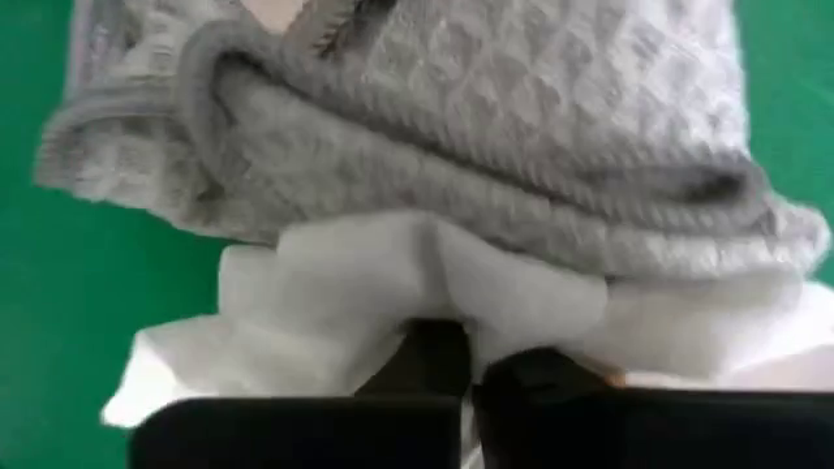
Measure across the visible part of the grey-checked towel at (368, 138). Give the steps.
Real span: about 15.4 cm
Edge pixels: (44, 138), (747, 138)
Span in pixels = 747 - 44 = 703 px
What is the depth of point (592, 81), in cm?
8.0
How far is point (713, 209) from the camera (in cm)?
7.9
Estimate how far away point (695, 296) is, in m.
0.081
